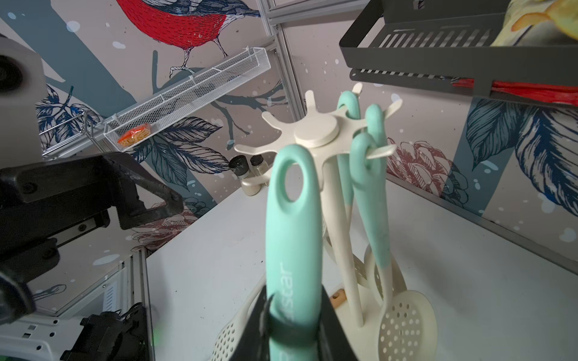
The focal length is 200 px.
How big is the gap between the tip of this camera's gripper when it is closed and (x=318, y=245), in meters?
0.03

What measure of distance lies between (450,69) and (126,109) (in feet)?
2.20

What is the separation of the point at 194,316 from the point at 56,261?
430 mm

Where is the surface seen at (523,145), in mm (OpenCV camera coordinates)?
(414, -54, 359)

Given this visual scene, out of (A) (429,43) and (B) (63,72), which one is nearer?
(A) (429,43)

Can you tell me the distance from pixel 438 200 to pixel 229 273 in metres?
0.57

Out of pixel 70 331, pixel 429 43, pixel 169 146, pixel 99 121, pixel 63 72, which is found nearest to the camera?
pixel 429 43

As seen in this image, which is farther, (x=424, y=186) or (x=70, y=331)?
(x=424, y=186)

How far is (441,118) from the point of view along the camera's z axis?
1.450ft

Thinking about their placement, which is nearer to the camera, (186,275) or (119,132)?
(119,132)

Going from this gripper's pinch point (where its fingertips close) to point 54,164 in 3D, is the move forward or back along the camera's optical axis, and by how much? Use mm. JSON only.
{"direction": "forward", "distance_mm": 48}

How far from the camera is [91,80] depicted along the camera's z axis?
1.604ft

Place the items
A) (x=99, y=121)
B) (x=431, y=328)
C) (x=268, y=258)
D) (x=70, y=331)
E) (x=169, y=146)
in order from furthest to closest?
(x=169, y=146) > (x=99, y=121) > (x=70, y=331) > (x=431, y=328) > (x=268, y=258)

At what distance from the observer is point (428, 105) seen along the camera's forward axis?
0.45 meters

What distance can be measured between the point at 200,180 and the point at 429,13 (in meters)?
0.73

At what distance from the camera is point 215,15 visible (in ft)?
1.87

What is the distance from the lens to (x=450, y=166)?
47.9 centimetres

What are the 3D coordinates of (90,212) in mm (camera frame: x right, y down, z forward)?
(-170, 27, 173)

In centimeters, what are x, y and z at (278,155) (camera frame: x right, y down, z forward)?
(-0.4, -0.8, 8.1)

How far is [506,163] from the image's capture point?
390 mm

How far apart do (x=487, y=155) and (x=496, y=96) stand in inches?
10.41

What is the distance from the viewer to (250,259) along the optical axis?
0.55 m

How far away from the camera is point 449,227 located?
17.76 inches

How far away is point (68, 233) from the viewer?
162mm

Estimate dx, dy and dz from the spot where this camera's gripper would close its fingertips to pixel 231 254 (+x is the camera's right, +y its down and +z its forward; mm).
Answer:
(-167, 152, 484)

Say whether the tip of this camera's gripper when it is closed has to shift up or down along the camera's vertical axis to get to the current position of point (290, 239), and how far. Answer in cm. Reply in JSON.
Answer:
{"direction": "up", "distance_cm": 3.0}

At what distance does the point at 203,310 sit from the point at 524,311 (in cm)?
62.3
